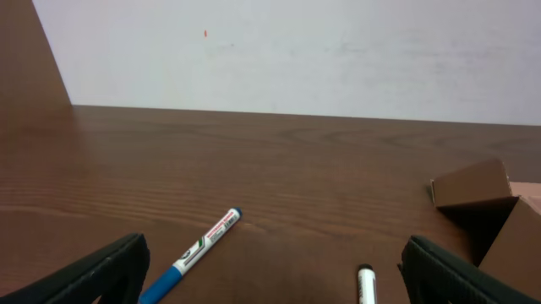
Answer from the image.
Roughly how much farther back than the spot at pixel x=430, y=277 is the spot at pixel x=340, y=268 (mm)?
205mm
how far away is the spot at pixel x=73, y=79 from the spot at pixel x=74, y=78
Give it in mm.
5mm
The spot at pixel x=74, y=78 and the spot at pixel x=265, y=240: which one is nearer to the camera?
the spot at pixel x=265, y=240
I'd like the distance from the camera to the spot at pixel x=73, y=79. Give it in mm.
642mm
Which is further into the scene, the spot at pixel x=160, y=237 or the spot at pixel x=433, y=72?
the spot at pixel x=433, y=72
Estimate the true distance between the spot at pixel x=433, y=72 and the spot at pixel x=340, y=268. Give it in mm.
454mm
